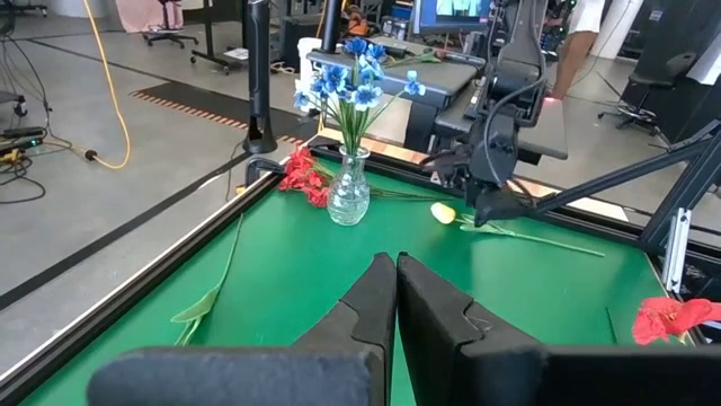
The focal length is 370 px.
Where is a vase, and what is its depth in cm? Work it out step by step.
Pixel: (349, 192)
Edges: (330, 185), (367, 185)
Apparent size = 367 - 330 = 37 px
Actual size ≈ 6.3 cm
Depth = focal length · actual size / apparent size = 370 · 6.3 / 37 = 63.0 cm
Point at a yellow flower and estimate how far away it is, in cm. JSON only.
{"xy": [444, 213], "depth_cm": 68.7}
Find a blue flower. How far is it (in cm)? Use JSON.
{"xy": [366, 96], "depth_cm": 46.7}
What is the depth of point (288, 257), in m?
0.561
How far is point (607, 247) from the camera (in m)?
0.706
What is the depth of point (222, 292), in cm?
48.6
